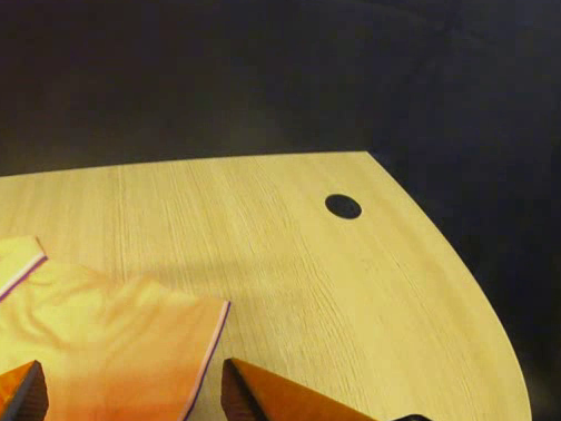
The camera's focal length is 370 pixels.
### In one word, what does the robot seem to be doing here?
Folding

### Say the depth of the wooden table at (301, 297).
13.9 inches

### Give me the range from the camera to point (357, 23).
16.7 inches

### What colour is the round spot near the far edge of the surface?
Black

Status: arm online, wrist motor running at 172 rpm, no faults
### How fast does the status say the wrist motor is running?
172 rpm

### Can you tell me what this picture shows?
A yellow-orange piece of fabric with dark edging lies on a light wooden table, with orange gripper fingers at the bottom and a dark background behind.

